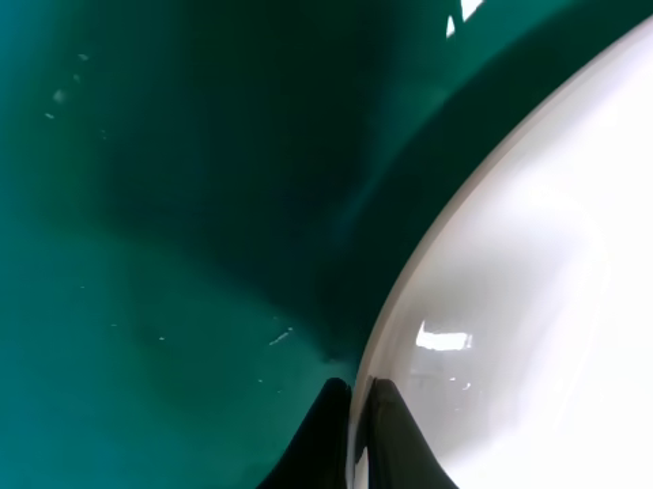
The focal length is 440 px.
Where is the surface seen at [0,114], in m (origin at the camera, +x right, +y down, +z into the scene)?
(-0.061, -0.024, 0.086)

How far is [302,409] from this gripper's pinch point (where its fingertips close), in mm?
24

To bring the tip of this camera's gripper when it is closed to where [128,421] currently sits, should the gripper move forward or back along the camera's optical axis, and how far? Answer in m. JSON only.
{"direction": "forward", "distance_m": 0.024}

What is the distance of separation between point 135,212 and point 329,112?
45 mm

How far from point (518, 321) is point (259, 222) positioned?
0.059 meters

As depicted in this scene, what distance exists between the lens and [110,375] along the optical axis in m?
0.113

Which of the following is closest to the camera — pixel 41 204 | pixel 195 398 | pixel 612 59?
pixel 612 59

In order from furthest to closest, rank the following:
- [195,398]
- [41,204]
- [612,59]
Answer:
1. [195,398]
2. [41,204]
3. [612,59]

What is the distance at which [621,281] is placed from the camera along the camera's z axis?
8.8 cm

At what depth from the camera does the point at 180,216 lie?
9.3 cm

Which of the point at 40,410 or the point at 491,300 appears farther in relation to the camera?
the point at 40,410

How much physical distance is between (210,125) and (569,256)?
0.246 ft

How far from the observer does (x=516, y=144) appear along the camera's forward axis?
79mm

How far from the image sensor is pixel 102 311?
105 millimetres

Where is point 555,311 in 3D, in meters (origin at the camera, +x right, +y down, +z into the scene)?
(0.049, 0.014, 0.091)

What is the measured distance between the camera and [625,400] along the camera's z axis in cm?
10.1

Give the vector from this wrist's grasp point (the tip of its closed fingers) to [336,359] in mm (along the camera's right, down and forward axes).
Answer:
(-4, -6, 11)

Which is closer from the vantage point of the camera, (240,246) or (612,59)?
(612,59)

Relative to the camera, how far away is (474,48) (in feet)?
0.237

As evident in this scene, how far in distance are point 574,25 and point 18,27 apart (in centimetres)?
9.5

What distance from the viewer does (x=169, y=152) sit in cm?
8.7

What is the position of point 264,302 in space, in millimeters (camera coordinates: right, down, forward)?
(-14, 13, 100)

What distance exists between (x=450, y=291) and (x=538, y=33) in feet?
0.162

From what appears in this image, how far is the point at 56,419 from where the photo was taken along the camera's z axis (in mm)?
120

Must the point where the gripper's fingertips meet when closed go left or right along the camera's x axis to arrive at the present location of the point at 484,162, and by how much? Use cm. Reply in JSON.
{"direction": "right", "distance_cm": 2.4}

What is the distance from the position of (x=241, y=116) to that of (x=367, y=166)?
25 mm

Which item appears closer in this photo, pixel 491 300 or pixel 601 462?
pixel 491 300
